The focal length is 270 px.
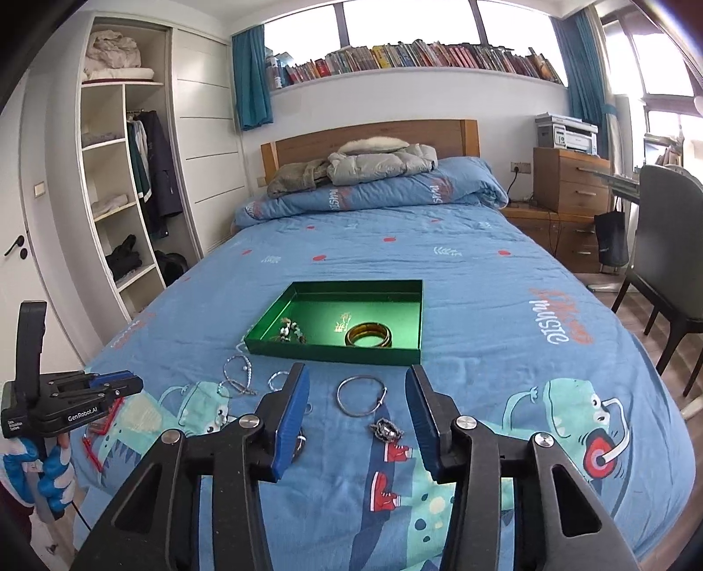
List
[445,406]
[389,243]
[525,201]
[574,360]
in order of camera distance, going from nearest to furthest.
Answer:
[445,406]
[574,360]
[389,243]
[525,201]

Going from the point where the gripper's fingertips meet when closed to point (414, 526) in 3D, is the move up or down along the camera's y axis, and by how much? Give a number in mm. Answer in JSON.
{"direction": "down", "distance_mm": 186}

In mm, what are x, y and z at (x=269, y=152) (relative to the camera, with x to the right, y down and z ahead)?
(-664, -1105, 1741)

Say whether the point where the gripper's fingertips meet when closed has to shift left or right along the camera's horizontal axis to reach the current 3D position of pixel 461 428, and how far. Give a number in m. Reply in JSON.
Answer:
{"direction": "right", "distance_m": 0.030}

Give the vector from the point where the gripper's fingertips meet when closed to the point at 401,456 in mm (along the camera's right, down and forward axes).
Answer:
(48, 141, 139)

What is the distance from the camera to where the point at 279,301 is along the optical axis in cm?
56.3

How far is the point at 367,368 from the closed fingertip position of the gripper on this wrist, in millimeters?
275

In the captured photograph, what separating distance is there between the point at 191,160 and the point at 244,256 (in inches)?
39.15

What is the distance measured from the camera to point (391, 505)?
0.715ft

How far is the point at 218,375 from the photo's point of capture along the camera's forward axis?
0.418 meters

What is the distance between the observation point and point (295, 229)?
121.2 cm

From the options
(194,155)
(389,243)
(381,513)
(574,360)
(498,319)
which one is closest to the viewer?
(381,513)

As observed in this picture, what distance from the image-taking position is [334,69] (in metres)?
1.432

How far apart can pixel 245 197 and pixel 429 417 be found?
7.403 feet

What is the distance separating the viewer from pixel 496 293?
0.533m

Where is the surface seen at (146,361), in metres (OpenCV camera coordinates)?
(-0.491, 0.143, 0.474)

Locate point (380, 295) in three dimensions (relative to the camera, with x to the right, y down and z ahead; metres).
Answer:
(0.048, -0.010, 0.576)

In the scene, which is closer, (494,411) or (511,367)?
(494,411)

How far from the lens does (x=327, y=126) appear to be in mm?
1645

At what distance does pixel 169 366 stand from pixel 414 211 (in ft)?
3.903

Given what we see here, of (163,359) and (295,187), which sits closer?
(163,359)

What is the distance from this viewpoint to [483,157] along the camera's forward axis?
1580 millimetres

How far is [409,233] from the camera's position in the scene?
3.135 ft

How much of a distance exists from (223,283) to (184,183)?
103.9 centimetres

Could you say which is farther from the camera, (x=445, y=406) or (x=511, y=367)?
(x=511, y=367)

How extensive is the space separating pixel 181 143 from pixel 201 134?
0.227 m

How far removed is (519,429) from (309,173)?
1494mm
